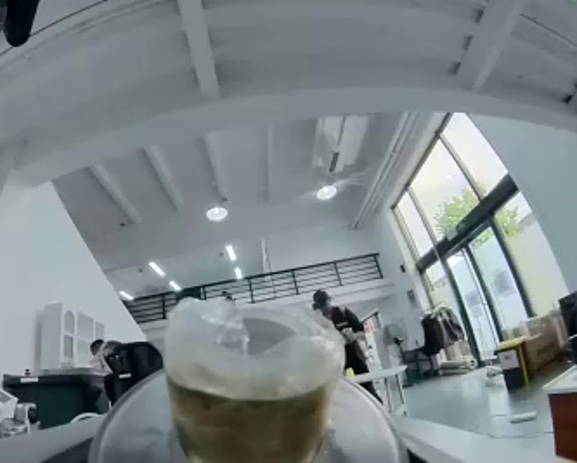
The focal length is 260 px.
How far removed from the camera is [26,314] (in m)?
1.625

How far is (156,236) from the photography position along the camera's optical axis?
6885 mm

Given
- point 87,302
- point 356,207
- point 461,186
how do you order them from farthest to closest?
point 356,207 > point 461,186 > point 87,302

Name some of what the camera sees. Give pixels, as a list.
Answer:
- translucent plastic bottle [250, 441]

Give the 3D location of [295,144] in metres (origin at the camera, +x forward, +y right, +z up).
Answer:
(6.175, 0.184, 2.037)

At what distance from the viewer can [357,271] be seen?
7.354 meters

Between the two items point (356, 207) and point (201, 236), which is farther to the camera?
point (356, 207)

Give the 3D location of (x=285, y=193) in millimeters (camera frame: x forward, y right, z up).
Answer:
(7523, -89, 1089)

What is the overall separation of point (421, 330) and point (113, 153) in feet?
21.762

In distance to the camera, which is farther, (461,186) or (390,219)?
(390,219)

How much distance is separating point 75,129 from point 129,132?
1.286ft

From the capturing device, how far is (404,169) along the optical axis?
5.972 meters

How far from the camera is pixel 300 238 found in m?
7.745

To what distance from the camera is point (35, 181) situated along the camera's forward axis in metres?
1.368

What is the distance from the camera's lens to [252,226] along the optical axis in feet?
24.429

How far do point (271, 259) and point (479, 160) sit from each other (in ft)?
17.788

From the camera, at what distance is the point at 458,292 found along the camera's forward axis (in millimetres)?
4926

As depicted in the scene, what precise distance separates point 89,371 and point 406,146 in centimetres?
644.8
